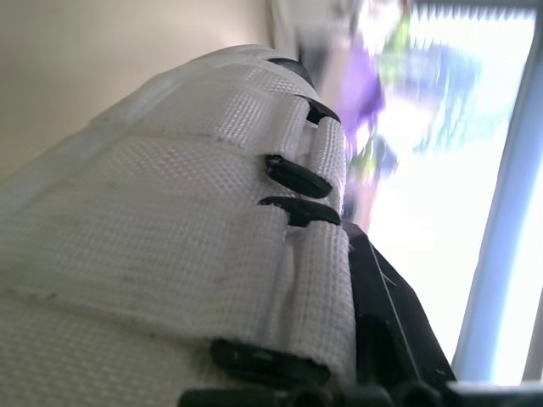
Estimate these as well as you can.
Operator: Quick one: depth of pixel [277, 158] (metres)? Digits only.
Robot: 0.071
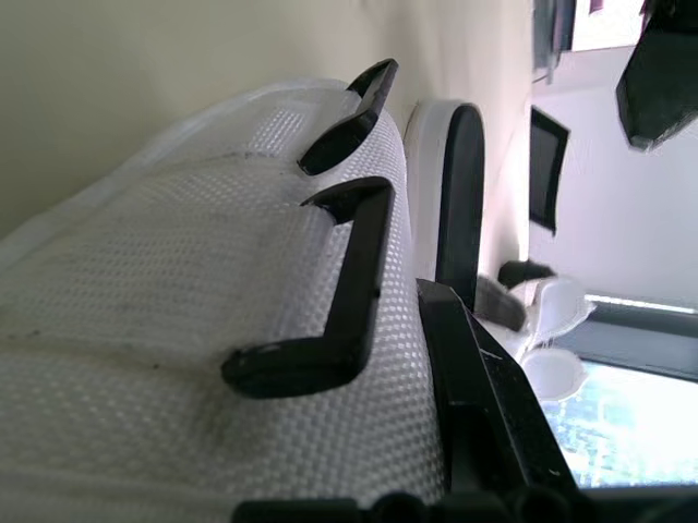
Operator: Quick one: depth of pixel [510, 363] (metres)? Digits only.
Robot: 0.068
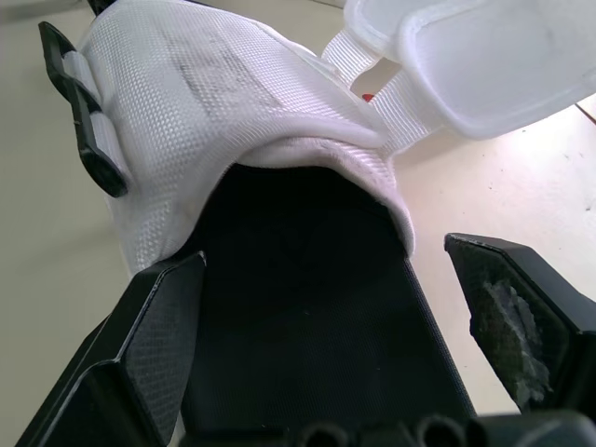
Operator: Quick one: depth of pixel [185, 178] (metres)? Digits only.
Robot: 0.082
